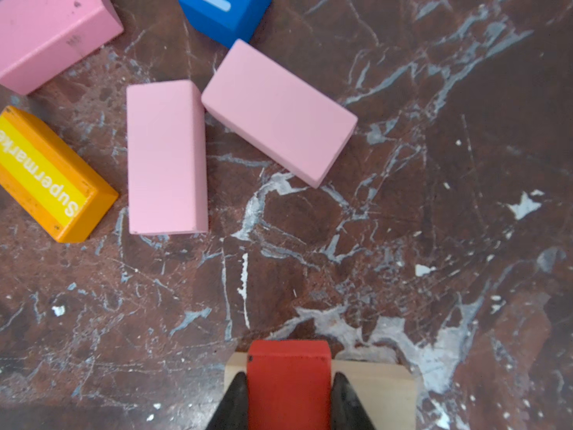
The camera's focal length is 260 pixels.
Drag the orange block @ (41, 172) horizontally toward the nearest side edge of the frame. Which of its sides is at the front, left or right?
left
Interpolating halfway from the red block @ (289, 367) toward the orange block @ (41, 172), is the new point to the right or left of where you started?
left
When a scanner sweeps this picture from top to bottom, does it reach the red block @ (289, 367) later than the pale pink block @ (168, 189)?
yes
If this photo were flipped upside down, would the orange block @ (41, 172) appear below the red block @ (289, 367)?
yes
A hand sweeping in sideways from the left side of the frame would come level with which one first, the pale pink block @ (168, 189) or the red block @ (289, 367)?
the pale pink block
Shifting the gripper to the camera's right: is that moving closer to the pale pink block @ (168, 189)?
no
